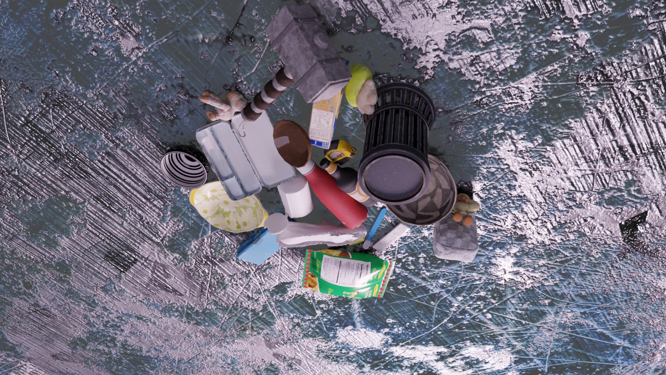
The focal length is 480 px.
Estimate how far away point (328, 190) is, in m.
1.169
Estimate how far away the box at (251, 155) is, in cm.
115.7
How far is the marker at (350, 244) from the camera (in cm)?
137.4
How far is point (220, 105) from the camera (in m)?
1.037
